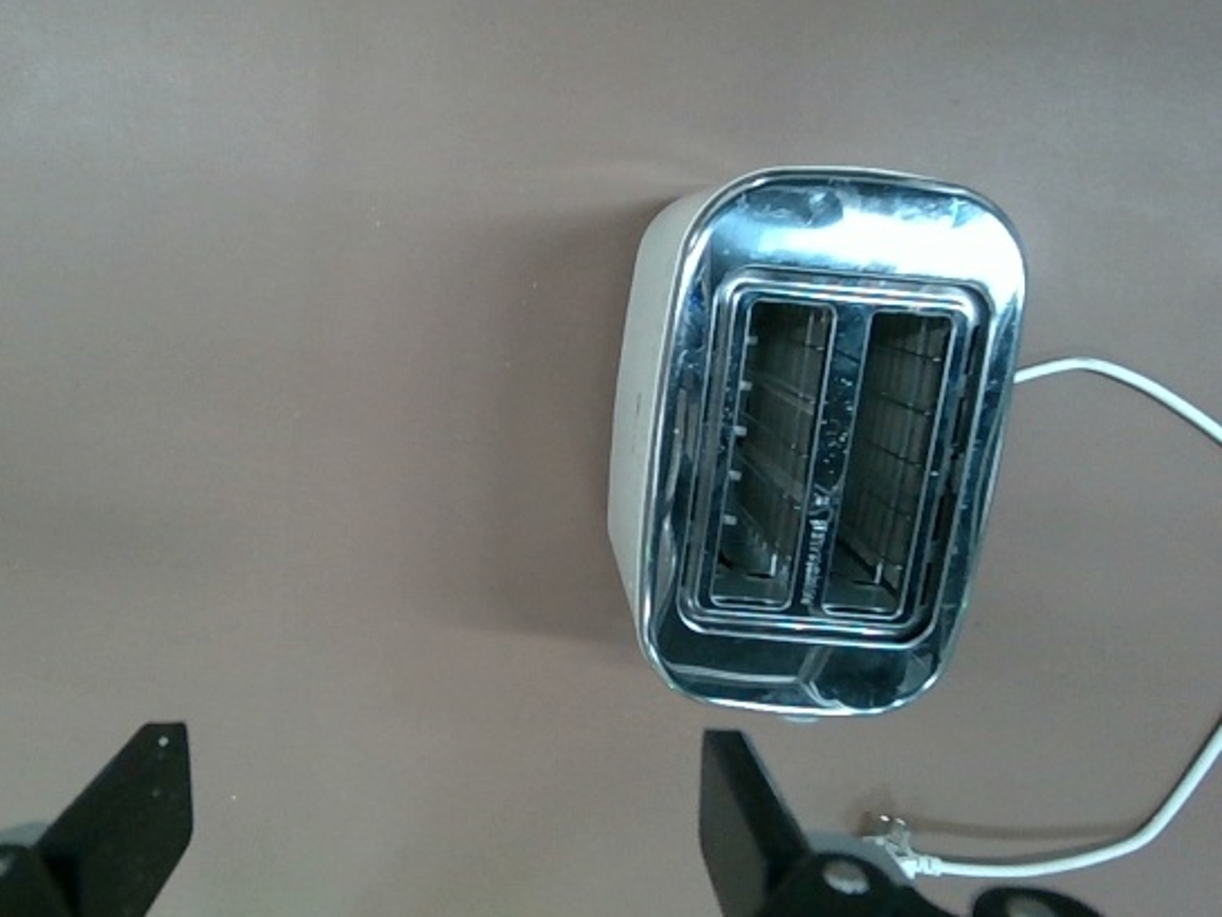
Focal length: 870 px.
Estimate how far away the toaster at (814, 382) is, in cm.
39.2
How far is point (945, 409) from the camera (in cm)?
37.8
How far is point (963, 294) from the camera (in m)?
0.364
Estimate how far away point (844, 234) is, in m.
0.359
